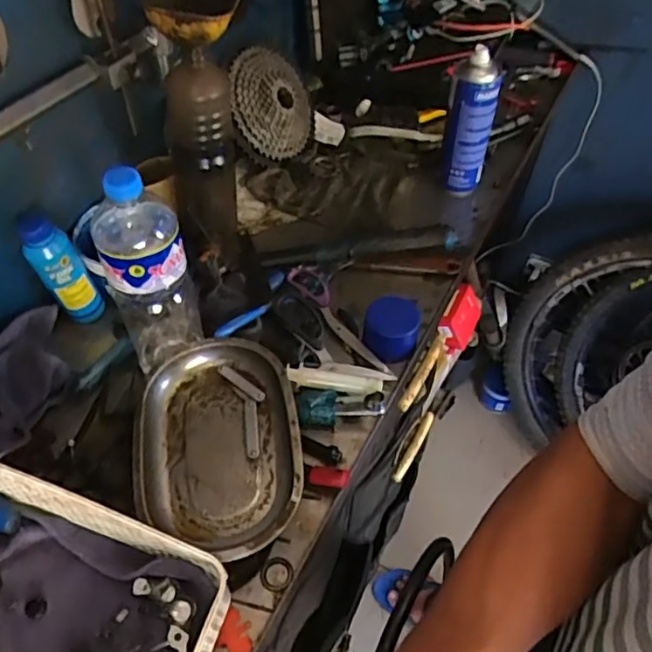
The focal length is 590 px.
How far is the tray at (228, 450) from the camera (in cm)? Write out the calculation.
Edges: (223, 339), (223, 562)
Real span: about 21.8 cm
Apparent span = 562 - 339 = 223 px
Depth = focal length * real span / apparent span = 590 * 21.8 / 223 = 57.7 cm
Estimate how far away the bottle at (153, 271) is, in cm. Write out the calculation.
Edges: (113, 168), (177, 354)
Real span: about 19.7 cm
Apparent span = sqrt((177 - 113)^2 + (354 - 168)^2) = 197 px
Depth = focal length * real span / apparent span = 590 * 19.7 / 197 = 59.0 cm
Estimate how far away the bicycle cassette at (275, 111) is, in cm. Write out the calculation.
Edges: (258, 46), (281, 162)
Real span: about 18.2 cm
Apparent span = sqrt((281 - 258)^2 + (162 - 46)^2) = 118 px
Depth = focal length * real span / apparent span = 590 * 18.2 / 118 = 91.0 cm
